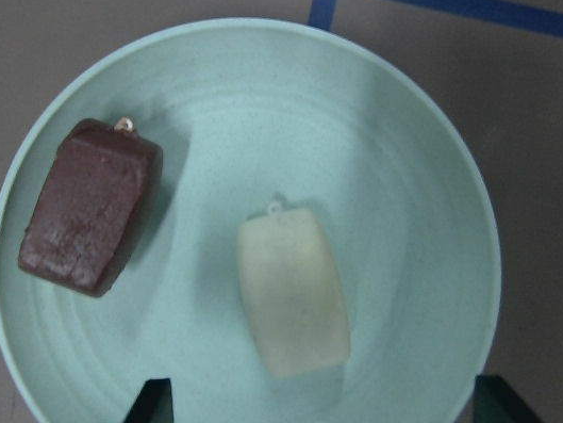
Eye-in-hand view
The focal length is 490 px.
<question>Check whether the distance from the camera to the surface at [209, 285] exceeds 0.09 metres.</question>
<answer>yes</answer>
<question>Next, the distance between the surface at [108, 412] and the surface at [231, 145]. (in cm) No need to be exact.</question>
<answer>My estimate is 13 centimetres.</answer>
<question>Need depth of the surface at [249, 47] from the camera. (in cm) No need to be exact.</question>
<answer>Roughly 19 centimetres from the viewpoint.</answer>
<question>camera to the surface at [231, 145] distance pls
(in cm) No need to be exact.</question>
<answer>About 21 centimetres.</answer>
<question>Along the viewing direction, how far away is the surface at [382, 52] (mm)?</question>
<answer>208 millimetres.</answer>
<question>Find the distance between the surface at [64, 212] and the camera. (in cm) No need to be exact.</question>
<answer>Around 17 centimetres.</answer>
